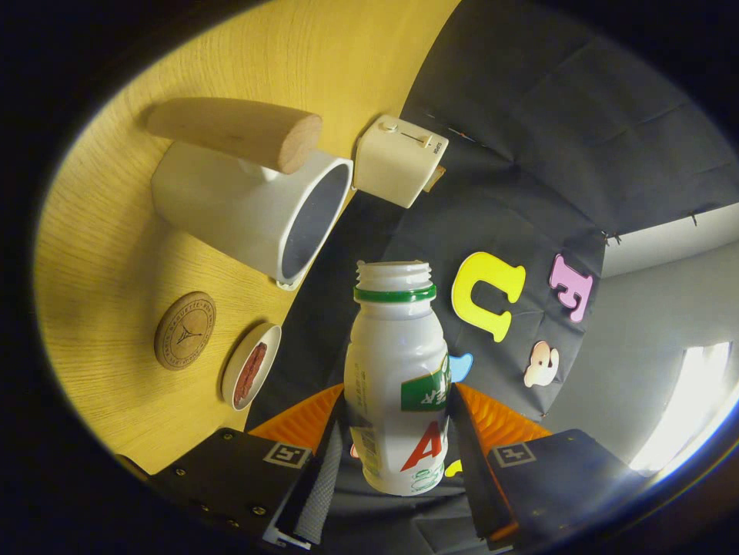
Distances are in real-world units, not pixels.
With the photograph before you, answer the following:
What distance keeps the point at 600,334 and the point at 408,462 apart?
9.431 ft

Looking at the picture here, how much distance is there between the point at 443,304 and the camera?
2.834 ft

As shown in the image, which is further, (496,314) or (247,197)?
(496,314)

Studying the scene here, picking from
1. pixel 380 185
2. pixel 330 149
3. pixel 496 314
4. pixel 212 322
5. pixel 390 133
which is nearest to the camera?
pixel 212 322

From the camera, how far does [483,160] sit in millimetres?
973

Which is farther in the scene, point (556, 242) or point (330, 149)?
point (556, 242)

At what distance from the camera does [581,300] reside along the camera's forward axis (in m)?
0.977

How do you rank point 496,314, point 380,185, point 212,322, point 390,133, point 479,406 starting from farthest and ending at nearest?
point 496,314
point 380,185
point 390,133
point 212,322
point 479,406

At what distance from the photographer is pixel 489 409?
0.094 metres

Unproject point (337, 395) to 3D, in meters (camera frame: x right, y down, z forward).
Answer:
(-0.020, 0.074, 0.124)

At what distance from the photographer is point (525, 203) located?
98.0 cm

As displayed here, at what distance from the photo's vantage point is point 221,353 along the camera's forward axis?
0.327m

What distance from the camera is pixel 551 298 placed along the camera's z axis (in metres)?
0.945

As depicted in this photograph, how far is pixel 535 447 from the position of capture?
0.174 feet

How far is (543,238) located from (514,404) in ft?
2.946

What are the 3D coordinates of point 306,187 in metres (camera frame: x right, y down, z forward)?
(-0.031, -0.048, 0.110)

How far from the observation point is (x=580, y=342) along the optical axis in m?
0.941

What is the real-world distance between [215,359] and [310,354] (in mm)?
496

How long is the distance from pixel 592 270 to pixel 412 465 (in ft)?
5.021

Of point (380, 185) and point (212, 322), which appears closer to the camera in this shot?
point (212, 322)

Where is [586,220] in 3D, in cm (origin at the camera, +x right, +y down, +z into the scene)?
(121.0, -40.2, 101.0)

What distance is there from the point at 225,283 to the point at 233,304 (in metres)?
0.064

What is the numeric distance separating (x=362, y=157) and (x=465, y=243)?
0.558 metres
